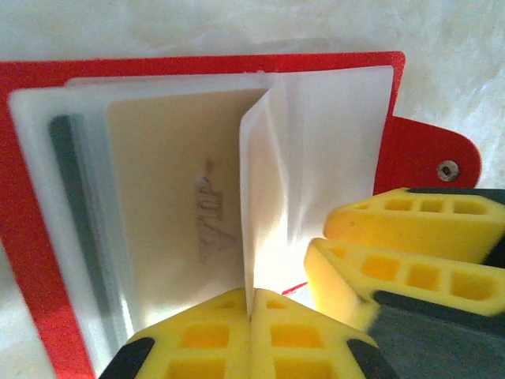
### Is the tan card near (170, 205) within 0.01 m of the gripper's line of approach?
no

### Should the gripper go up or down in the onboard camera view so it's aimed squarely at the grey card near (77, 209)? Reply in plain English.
Up in the wrist-cam view.

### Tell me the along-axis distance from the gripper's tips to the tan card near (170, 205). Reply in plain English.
Something like 0.019 m.

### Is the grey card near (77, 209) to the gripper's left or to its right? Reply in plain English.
The grey card near (77, 209)? left.

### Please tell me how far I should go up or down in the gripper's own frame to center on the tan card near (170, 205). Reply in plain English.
You'd move 0.024 m up.

